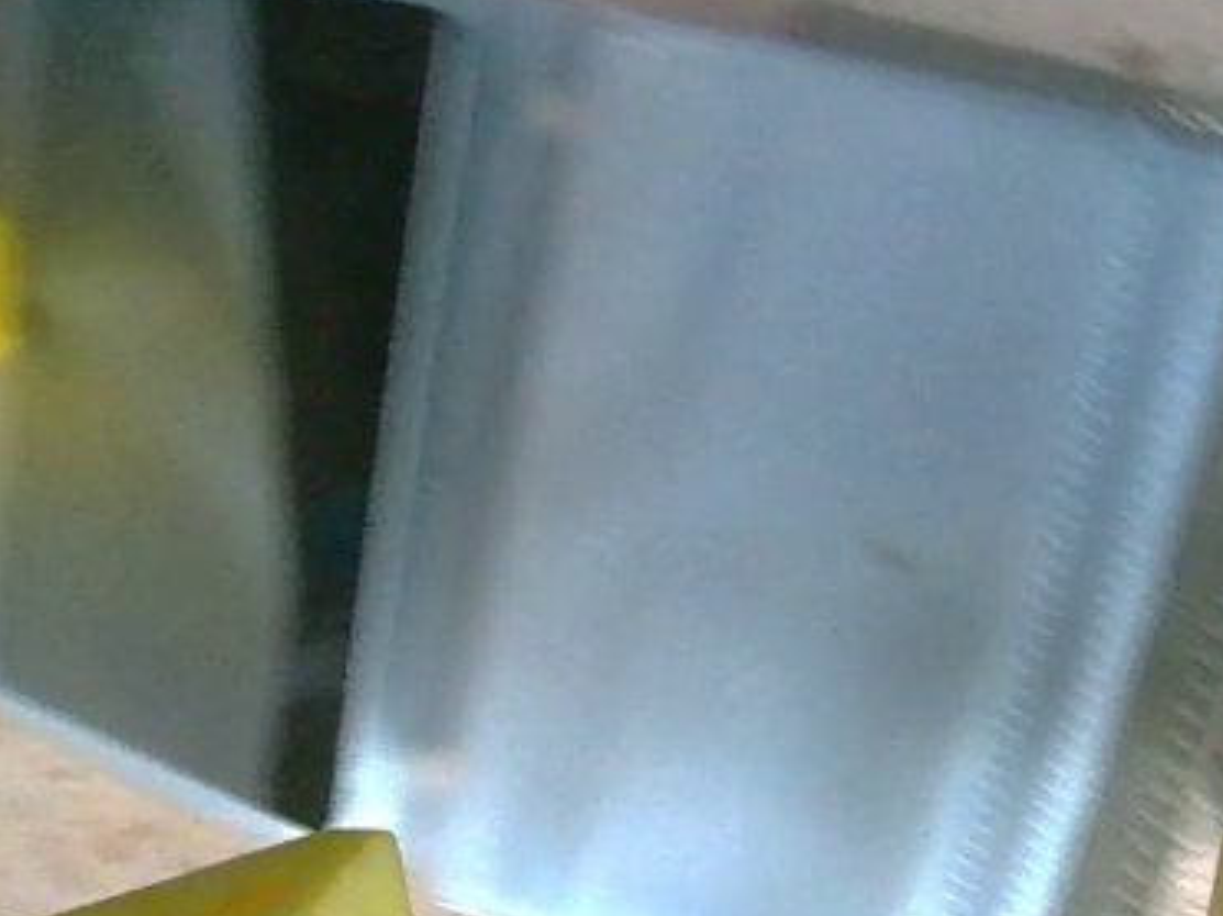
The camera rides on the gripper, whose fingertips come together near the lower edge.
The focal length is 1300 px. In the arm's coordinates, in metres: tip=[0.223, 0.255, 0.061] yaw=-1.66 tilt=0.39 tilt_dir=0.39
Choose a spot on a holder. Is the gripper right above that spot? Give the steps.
Holder: at (819, 505)
Spot straight below the gripper: (880, 707)
Gap right in the image ~ -0.006 m
Gap up in the image ~ 0.021 m
Image right, in the arm's axes = (cos(yaw), sin(yaw)) = (cos(-1.66), sin(-1.66)) = (-0.089, -0.996)
Image up, in the arm's axes = (-sin(yaw), cos(yaw)) = (0.996, -0.089)
Move = gap right * image right + gap up * image up = -0.006 * (-0.089, -0.996) + 0.021 * (0.996, -0.089) = (0.021, 0.004) m
Target = tip + move = (0.223, 0.255) + (0.021, 0.004) = (0.244, 0.259) m
Length of the move = sqrt(0.021**2 + 0.004**2) = 0.021 m
Lined up (within 0.02 m)? 0.021 >= 0.02, so no
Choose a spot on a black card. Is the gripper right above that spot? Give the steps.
Black card: at (347, 341)
Spot straight below the gripper: (880, 707)
Gap right in the image ~ -0.058 m
Gap up in the image ~ 0.038 m
Image right, in the arm's axes = (cos(yaw), sin(yaw)) = (cos(-1.66), sin(-1.66)) = (-0.089, -0.996)
Image up, in the arm's axes = (-sin(yaw), cos(yaw)) = (0.996, -0.089)
Move = gap right * image right + gap up * image up = -0.058 * (-0.089, -0.996) + 0.038 * (0.996, -0.089) = (0.043, 0.054) m
Target = tip + move = (0.223, 0.255) + (0.043, 0.054) = (0.266, 0.309) m
Length of the move = sqrt(0.043**2 + 0.054**2) = 0.069 m
Lined up (within 0.02 m)? 0.069 >= 0.02, so no
